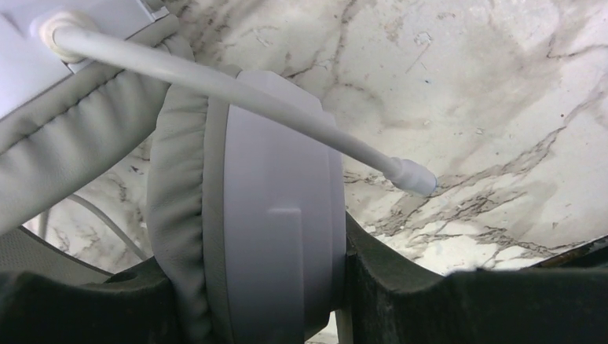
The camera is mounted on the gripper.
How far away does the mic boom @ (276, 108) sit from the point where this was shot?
around 3.5 in
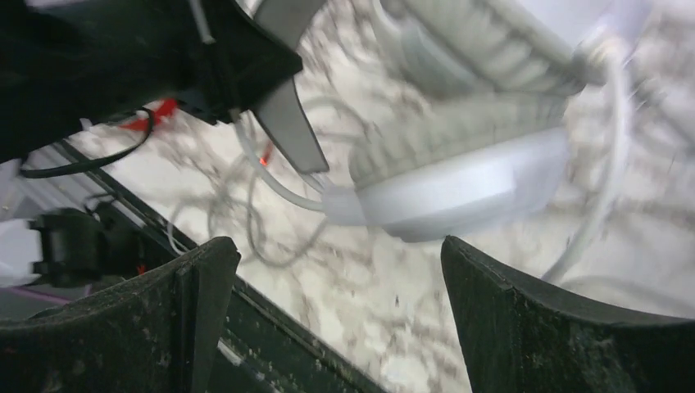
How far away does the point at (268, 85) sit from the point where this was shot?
around 9.9 in
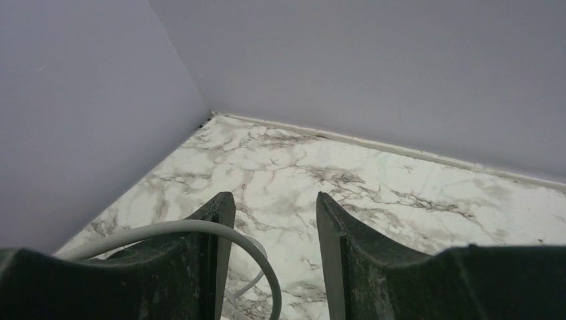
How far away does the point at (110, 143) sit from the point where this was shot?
around 24.2 in
